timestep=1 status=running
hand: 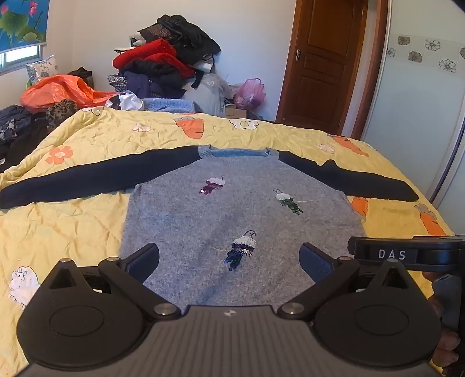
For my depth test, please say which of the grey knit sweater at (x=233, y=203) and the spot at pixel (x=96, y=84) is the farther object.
spot at pixel (x=96, y=84)

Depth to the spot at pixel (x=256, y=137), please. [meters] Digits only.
0.640

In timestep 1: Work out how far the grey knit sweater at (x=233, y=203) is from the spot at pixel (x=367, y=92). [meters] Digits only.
1.434

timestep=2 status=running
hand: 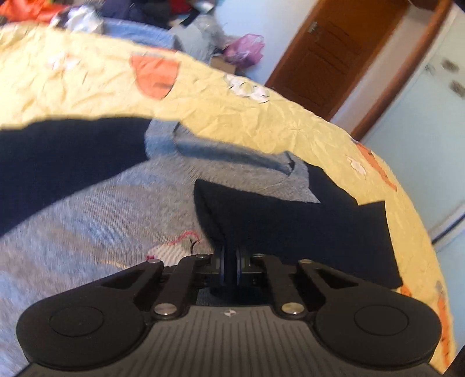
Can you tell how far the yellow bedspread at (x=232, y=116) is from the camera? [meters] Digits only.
0.302

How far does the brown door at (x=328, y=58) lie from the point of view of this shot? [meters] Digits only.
1.719

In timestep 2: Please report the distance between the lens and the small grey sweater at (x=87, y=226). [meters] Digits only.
0.125

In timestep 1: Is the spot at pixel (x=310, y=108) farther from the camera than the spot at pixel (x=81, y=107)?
Yes.

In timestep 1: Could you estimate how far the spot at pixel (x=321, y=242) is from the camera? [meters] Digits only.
0.323

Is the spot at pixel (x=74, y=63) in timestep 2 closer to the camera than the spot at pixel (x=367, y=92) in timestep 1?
Yes.

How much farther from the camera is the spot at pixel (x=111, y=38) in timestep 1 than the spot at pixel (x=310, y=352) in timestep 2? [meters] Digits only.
1.701

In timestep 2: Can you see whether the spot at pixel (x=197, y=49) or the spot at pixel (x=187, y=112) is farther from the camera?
spot at pixel (x=197, y=49)

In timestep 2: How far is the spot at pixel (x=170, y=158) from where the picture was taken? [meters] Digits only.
0.199

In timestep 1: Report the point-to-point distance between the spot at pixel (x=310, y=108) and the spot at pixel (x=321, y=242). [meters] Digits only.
2.405

